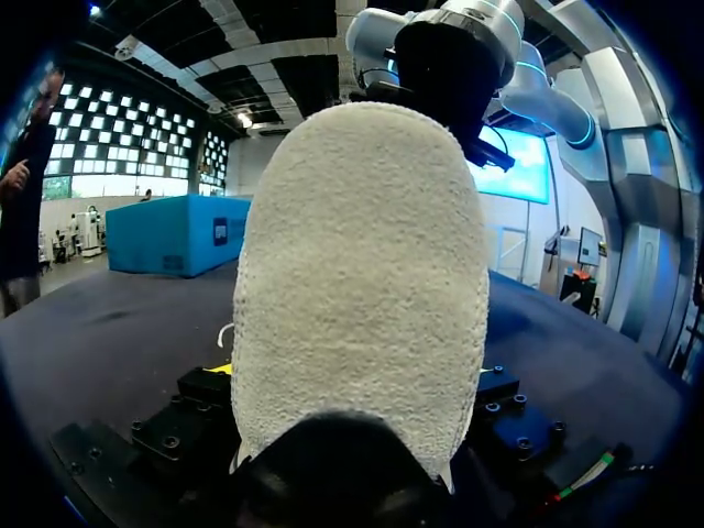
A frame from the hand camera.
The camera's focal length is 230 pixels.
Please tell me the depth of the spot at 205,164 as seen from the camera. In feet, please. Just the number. 15.7
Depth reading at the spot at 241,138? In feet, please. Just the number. 17.2
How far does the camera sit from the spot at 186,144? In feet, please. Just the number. 13.5
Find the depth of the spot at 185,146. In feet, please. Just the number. 13.4
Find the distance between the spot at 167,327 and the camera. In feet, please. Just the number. 0.6
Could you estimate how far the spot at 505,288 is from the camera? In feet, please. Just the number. 1.2
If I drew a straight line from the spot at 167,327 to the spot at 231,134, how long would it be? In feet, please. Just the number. 23.8
